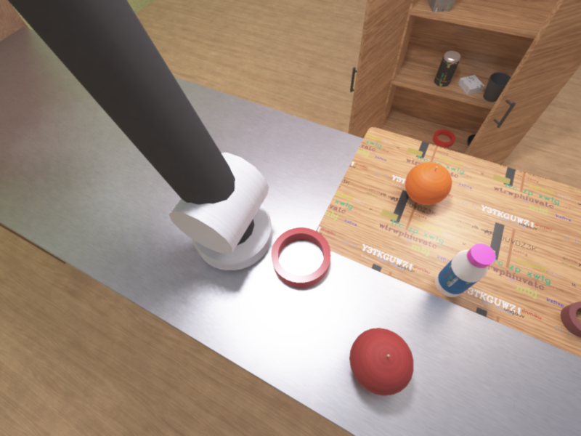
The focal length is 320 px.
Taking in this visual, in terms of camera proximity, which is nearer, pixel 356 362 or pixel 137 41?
pixel 137 41

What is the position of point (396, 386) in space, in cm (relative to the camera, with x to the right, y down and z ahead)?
(13.1, 20.8, 39.4)

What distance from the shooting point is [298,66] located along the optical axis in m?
2.118

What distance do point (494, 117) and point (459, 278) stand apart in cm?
101.6

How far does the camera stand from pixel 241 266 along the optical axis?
536mm

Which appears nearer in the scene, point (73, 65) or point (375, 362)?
point (73, 65)

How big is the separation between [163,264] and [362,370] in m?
0.366

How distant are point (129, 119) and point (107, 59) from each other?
0.194 ft

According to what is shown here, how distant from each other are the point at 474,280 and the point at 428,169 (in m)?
0.201

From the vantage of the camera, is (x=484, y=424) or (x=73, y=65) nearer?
(x=73, y=65)

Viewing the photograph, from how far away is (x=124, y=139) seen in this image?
28.45 inches

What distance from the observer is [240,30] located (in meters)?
2.372

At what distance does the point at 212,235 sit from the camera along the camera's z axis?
448mm

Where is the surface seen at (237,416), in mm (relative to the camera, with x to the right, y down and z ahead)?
(-185, 698, 1126)

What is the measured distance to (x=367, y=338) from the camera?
41.9 centimetres

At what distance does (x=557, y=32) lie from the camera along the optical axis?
934mm

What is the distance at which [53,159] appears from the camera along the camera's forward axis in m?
0.701

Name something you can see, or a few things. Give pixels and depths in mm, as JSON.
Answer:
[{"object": "bottle", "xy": [465, 269], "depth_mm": 435}]
